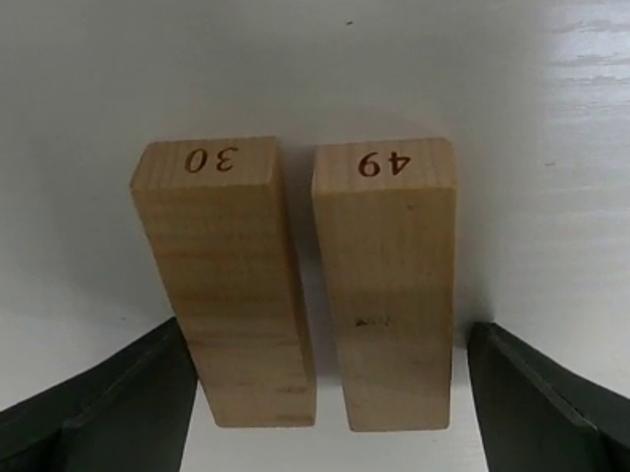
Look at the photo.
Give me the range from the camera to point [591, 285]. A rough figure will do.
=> 5 in
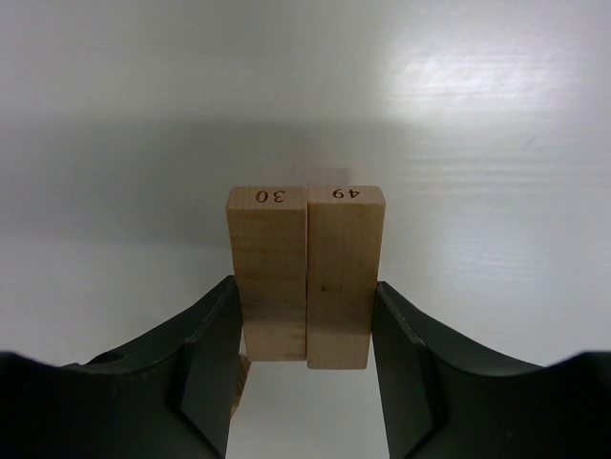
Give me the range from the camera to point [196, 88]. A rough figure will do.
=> 6 in
